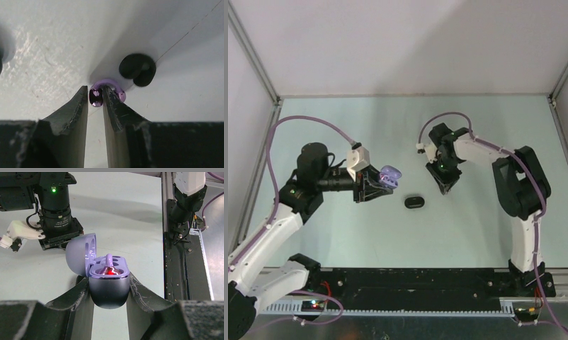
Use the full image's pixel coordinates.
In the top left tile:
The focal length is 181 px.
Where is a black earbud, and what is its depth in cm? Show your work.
Location: (137, 69)
Edge pixels: (124, 59), (153, 77)
Span in pixels = √((153 − 124)² + (77 − 59)²) = 34 px
Real span ≈ 2.4 cm
Depth = focal length × real span / span in pixels = 181 × 2.4 / 34 = 12.8 cm
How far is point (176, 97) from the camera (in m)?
0.148
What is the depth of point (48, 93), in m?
0.171
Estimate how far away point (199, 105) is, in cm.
15.0
